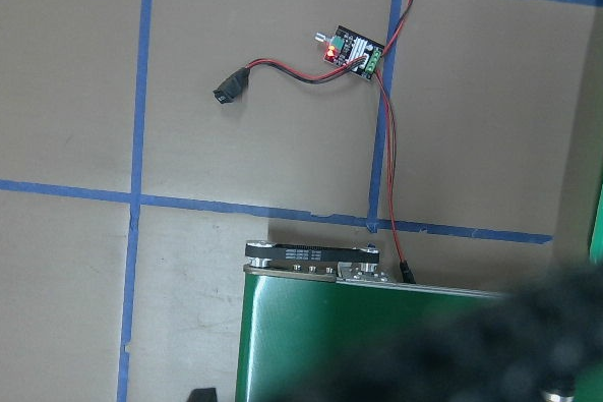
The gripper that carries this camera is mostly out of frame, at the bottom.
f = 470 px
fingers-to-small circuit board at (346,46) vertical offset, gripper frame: Up: 0.196 m.
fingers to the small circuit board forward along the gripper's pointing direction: 0.316 m.
